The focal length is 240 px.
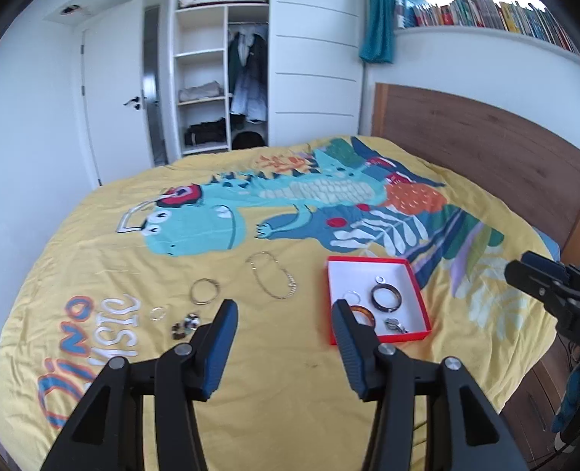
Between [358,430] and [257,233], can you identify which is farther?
[257,233]

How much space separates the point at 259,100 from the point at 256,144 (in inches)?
20.30

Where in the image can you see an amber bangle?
(363, 314)

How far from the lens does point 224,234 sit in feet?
2.13

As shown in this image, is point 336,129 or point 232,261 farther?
point 336,129

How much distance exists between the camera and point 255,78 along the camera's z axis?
1359mm

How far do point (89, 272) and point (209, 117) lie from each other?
1.59 meters

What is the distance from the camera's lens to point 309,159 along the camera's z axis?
1144 mm

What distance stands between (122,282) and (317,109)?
162.9cm

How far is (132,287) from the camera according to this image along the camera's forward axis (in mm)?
463

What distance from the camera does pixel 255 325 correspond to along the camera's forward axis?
0.42m

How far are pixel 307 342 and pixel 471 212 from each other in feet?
2.09

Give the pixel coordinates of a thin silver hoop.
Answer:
[352,296]

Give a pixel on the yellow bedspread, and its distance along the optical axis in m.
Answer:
(281, 387), 0.320 m

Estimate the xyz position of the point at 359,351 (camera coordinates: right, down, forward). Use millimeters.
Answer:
(26, 42, 76)

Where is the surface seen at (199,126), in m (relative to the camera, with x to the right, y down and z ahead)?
(-0.692, -0.845, 1.570)

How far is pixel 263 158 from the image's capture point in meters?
1.18

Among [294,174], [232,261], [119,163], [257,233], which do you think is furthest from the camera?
[119,163]

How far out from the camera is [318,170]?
41.07 inches

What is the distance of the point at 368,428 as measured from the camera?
25.5 centimetres
